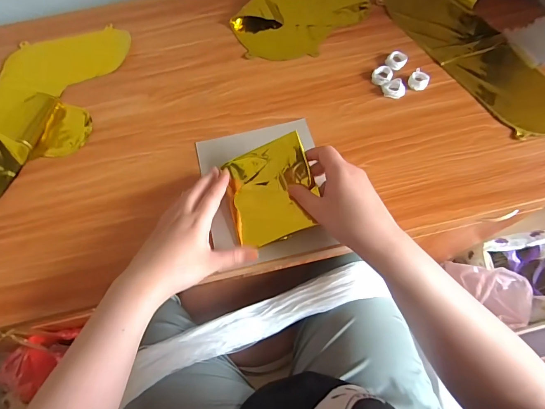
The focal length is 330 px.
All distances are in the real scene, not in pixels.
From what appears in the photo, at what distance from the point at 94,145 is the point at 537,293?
109.0 centimetres

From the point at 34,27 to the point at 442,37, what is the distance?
0.722 m

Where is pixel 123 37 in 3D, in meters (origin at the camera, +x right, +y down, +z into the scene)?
(-0.253, -0.283, 0.530)

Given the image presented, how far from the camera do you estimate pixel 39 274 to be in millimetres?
395

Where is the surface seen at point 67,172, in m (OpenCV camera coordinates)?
(-0.289, -0.046, 0.443)

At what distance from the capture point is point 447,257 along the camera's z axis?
0.982 metres

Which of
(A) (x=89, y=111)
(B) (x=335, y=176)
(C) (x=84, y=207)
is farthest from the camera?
(A) (x=89, y=111)

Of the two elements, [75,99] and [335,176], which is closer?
[335,176]

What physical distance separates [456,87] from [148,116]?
46.3cm

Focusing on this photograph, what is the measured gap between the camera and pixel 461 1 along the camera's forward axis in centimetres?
57.8

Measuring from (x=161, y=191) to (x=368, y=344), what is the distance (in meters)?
0.393

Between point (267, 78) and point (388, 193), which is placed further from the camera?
point (267, 78)

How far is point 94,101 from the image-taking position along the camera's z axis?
0.489 m

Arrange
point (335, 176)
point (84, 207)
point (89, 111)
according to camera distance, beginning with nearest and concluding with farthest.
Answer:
1. point (335, 176)
2. point (84, 207)
3. point (89, 111)

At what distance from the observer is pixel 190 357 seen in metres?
0.542

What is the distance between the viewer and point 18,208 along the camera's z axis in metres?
0.420

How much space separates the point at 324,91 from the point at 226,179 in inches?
8.53

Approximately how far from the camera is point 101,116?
1.577ft

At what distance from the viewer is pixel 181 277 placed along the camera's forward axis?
13.86 inches

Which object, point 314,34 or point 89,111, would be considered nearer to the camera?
point 89,111

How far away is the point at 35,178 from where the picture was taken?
0.435m

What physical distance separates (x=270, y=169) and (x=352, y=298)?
0.298 metres

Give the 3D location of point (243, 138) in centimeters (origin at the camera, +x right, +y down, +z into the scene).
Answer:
(-4.2, -9.4, 46.1)
